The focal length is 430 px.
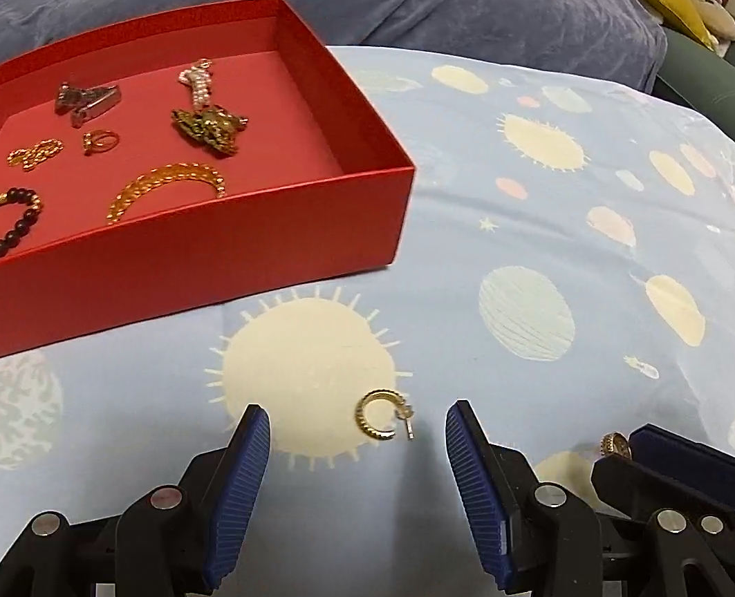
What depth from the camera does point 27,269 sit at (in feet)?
0.339

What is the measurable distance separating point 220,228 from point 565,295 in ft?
0.493

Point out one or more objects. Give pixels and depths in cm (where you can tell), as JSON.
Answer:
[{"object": "gold bangle", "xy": [168, 184]}, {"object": "red box", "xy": [164, 287], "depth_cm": 13.7}]

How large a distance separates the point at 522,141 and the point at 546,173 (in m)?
0.034

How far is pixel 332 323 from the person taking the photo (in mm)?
159

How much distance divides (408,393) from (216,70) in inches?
10.44

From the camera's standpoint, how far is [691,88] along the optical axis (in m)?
0.737

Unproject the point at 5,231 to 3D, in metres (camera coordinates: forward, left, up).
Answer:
(0.164, 0.191, 0.037)

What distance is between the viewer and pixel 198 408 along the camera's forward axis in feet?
0.435

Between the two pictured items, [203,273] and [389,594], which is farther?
[203,273]

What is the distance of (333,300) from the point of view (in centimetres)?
16.4

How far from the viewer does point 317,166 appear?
0.209 meters

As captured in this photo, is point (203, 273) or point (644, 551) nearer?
point (644, 551)

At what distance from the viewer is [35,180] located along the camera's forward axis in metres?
0.189

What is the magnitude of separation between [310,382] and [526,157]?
0.200 meters

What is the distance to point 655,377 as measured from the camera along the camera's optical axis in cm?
16.3

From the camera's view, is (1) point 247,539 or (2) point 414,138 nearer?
(1) point 247,539

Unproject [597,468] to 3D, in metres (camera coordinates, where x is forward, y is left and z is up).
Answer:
(0.118, -0.076, -0.055)
